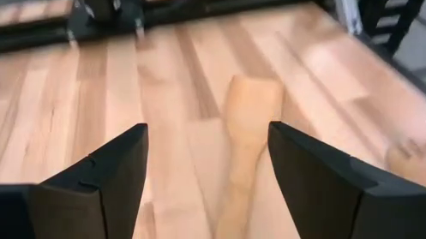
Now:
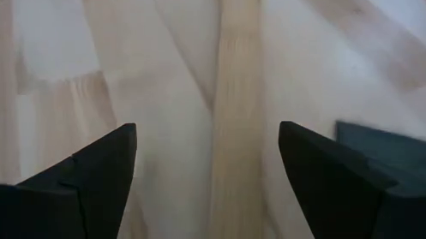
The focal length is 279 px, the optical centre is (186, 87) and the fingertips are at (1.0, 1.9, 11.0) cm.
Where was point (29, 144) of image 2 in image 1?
out of view
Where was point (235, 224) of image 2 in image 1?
out of view
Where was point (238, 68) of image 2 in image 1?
[234, 214]
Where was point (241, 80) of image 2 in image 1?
[234, 223]
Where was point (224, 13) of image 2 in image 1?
[232, 169]
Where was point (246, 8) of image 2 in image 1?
[247, 168]
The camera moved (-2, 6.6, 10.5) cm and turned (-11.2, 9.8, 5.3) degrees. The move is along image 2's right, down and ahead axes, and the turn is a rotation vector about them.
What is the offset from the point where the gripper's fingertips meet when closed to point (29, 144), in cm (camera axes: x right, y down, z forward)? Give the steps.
Same point in image 1: out of view, so can't triangulate
Estimated depth ≈ 12.3 cm
Right of the camera = (x - centre x) * depth / focal length = (29 - 186) * 12.3 / 279 = -6.9 cm
Down from the camera = (y - centre y) * depth / focal length = (144 - 87) * 12.3 / 279 = 2.5 cm
From the fingertips = (right, down, depth) - fingertips = (-6.9, 2.5, 12.3) - (1.0, 1.9, 11.0) = (-7.9, 0.6, 1.3) cm
Would the fingertips close on that exact spot? no
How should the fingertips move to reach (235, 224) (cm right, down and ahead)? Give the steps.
Same point in image 1: out of view, so can't triangulate
Estimated depth ≈ 10.2 cm
Right of the camera = (x - centre x) * depth / focal length = (235 - 186) * 10.2 / 279 = 1.8 cm
Down from the camera = (y - centre y) * depth / focal length = (224 - 87) * 10.2 / 279 = 5.0 cm
From the fingertips = (right, down, depth) - fingertips = (1.8, 5.0, 10.2) - (1.0, 1.9, 11.0) = (0.8, 3.1, -0.8) cm
Would the fingertips close on that exact spot? no
